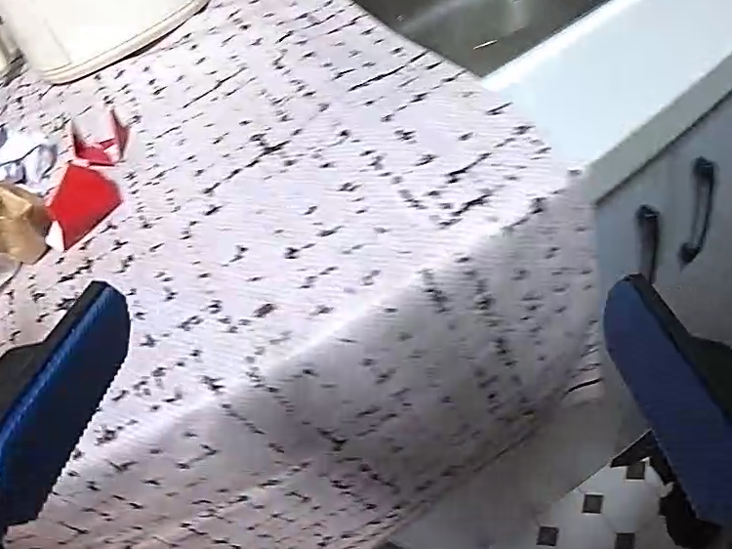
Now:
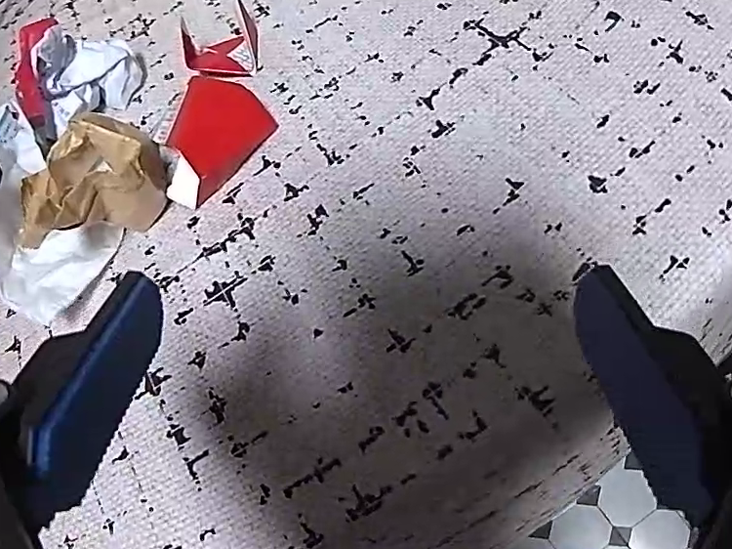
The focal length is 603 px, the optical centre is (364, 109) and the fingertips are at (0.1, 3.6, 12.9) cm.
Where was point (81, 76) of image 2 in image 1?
[8, 156]
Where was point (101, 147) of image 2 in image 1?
[8, 205]
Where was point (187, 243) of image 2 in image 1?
[54, 273]
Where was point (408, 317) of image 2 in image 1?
[158, 327]
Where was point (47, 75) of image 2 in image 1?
out of view
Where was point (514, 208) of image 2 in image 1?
[236, 264]
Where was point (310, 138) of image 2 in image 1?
[138, 211]
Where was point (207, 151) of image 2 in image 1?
[73, 215]
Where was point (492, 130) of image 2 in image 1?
[240, 212]
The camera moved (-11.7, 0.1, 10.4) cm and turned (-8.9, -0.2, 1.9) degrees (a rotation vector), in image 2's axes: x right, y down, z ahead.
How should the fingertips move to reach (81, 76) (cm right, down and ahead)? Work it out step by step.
Same point in image 1: (8, 156)
Lens distortion: too large to triangulate
Depth ≈ 29.7 cm
Right of the camera ≈ -15.1 cm
Down from the camera ≈ -1.8 cm
Offset = (right, down, depth) - fingertips = (-15.1, -1.8, 29.7) - (0.1, 3.6, 12.9) = (-15.2, -5.4, 16.8) cm
Between the fingers? no
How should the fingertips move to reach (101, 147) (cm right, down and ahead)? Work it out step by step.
Same point in image 1: (8, 205)
Lens distortion: too large to triangulate
Depth ≈ 24.2 cm
Right of the camera ≈ -11.3 cm
Down from the camera ≈ 1.6 cm
Offset = (right, down, depth) - fingertips = (-11.3, 1.6, 24.2) - (0.1, 3.6, 12.9) = (-11.4, -2.0, 11.3) cm
Between the fingers? no
